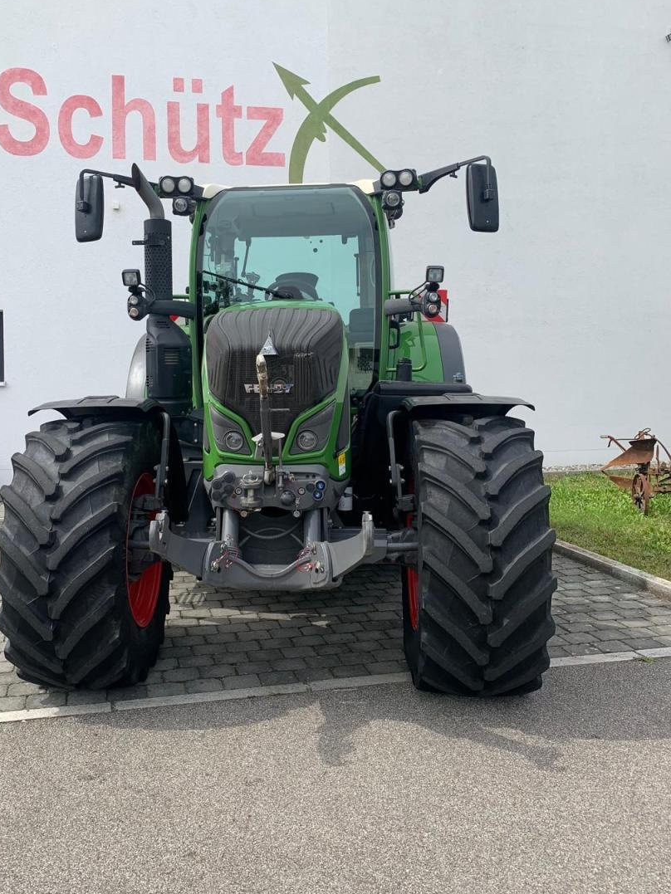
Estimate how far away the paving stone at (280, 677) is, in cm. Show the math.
Edge pixels: (256, 678), (302, 676)
Physical span ≈ 22.8 cm
Apparent span = sqrt((302 - 256)^2 + (678 - 676)^2) = 46 px
Focal length ≈ 790 px
Depth = focal length * physical span / apparent span = 790 * 22.8 / 46 = 391.6 cm
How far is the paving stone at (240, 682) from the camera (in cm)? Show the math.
Edge pixels: (226, 683), (260, 679)
Physical span ≈ 16.8 cm
Apparent span = sqrt((260 - 226)^2 + (683 - 679)^2) = 34 px
Depth = focal length * physical span / apparent span = 790 * 16.8 / 34 = 390.4 cm
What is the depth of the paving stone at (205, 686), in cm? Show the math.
Edge pixels: (189, 687), (222, 684)
Physical span ≈ 16.0 cm
Apparent span = sqrt((222 - 189)^2 + (687 - 684)^2) = 33 px
Depth = focal length * physical span / apparent span = 790 * 16.0 / 33 = 383.0 cm
